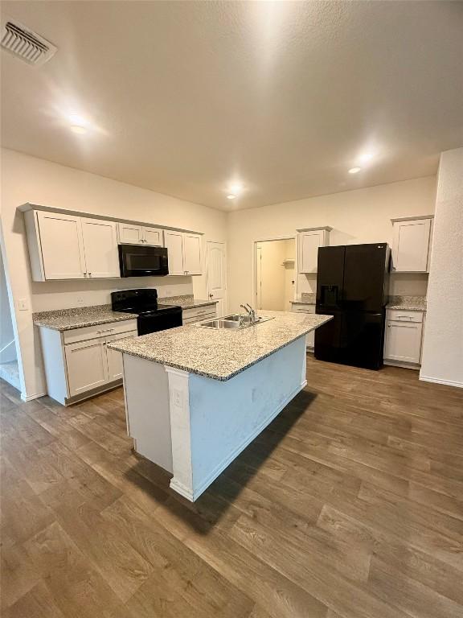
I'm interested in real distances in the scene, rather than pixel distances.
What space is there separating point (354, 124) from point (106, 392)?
3.89 m

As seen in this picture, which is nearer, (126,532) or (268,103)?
(126,532)

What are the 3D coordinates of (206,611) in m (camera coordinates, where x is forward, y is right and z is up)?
(1.12, -0.11, -1.30)

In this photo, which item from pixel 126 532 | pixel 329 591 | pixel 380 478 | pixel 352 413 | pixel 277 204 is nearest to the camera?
pixel 329 591

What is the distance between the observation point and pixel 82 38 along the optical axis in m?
1.48

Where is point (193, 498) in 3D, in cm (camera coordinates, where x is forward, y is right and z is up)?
(165, -24, -120)

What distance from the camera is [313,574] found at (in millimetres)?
1260

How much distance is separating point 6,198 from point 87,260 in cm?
95

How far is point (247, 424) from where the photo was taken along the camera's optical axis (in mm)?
2164

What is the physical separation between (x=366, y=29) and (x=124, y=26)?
1342 millimetres

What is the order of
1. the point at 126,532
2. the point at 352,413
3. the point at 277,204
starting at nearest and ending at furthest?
the point at 126,532
the point at 352,413
the point at 277,204

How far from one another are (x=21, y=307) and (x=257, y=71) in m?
3.17

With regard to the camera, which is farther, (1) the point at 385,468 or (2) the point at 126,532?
(1) the point at 385,468

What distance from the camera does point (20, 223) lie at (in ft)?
9.42

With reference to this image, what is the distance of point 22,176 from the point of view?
9.35 feet

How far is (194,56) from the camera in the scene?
163 cm

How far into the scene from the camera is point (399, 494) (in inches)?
66.9

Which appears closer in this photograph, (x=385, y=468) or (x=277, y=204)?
(x=385, y=468)

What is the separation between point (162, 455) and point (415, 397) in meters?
2.82

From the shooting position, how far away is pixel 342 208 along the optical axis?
4457 mm

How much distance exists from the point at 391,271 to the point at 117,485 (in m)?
4.25

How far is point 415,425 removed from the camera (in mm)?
2451

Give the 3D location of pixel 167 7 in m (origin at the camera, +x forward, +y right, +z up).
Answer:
(1.32, -0.32, 1.53)
